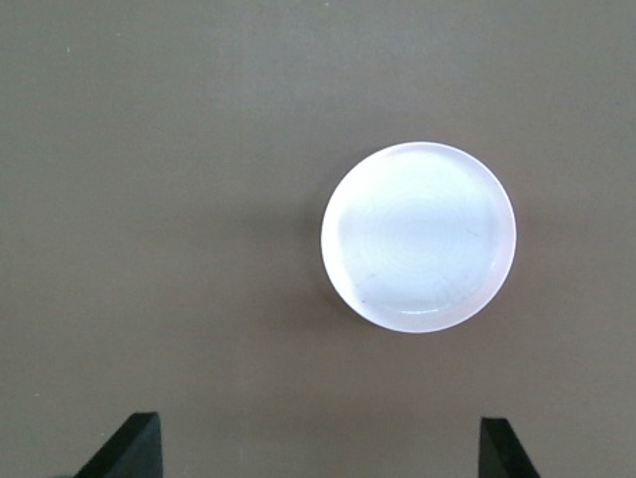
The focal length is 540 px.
Operator: What's the z-distance of pixel [10, 46] from the camera (centimetres)?
Robot: around 51.9 centimeters
Operator: Is pixel [52, 419] more distant from the camera than 30 centimeters?
Robot: yes
Operator: Is pixel [233, 449] nearer the camera than pixel [321, 52], or is it the reverse?
Robot: pixel [321, 52]
Operator: Please report the distance between the lens and pixel [292, 401]. Report lengths in centimetres.
Robot: around 57.2 centimeters
Operator: how far away is pixel [55, 83] from the camera in this shot
Report lengths in centimetres.
Robot: around 52.2 centimeters
Operator: From where this photo was taken, how far away is pixel [28, 377] (centimetres)?
Robot: around 58.5 centimeters
